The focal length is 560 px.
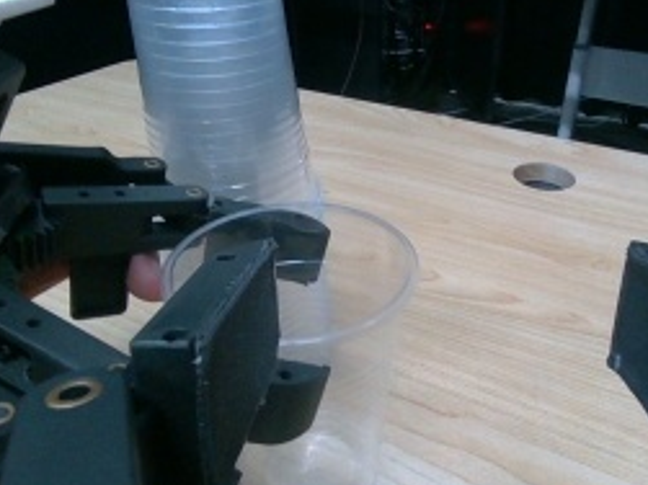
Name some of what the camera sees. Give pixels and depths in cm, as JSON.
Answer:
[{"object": "held cup", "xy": [349, 334], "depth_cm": 14.1}]

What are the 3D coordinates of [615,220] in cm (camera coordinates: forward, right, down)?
(37.8, 20.8, -1.6)

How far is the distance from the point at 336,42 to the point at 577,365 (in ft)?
5.025

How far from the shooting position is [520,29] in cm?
204.2

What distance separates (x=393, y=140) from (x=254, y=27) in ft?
1.095

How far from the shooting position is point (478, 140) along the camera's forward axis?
1.653 feet

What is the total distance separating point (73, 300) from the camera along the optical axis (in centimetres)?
20.1

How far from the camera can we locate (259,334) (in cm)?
9.6

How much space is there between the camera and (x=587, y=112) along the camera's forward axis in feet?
6.603

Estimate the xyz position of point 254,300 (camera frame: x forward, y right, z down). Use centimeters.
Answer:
(9.4, -1.1, 1.0)

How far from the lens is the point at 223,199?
19.7cm

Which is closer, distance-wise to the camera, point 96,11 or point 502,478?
point 502,478

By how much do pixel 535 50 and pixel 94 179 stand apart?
2175 mm

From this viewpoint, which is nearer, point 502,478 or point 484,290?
point 502,478

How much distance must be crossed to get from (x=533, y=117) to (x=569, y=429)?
2.037 meters

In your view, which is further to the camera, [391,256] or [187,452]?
[391,256]

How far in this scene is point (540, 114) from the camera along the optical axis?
208.5 cm

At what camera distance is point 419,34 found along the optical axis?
2001 millimetres
